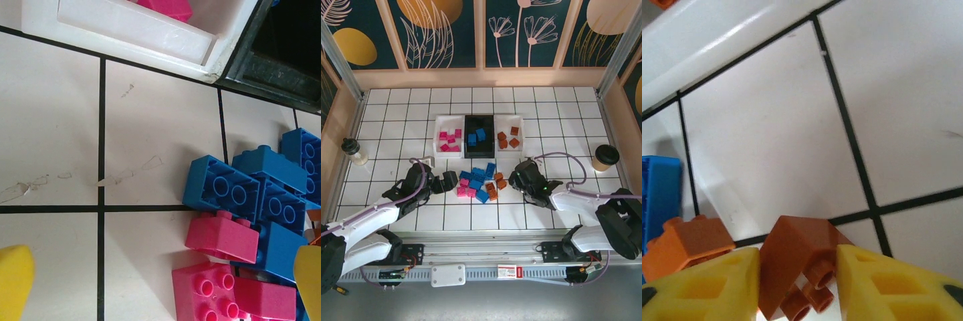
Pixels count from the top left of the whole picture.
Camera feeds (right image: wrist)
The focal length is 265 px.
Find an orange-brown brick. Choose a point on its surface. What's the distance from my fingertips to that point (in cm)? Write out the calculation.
Where the fingertips would meet: pixel (797, 260), depth: about 9.3 cm
Orange-brown brick: pixel (798, 257), depth: about 8.8 cm
Forward = object depth - fingertip depth = 8.8 - 9.3 = -0.5 cm
Right of the fingertips: about 0.0 cm
Down from the fingertips: about -0.3 cm
Total distance = sqrt(forward^2 + right^2 + down^2) = sqrt((-0.5)^2 + 0.0^2 + (-0.3)^2) = 0.6 cm
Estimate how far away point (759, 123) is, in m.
0.140
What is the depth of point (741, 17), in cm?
11.1
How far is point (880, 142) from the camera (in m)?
0.111
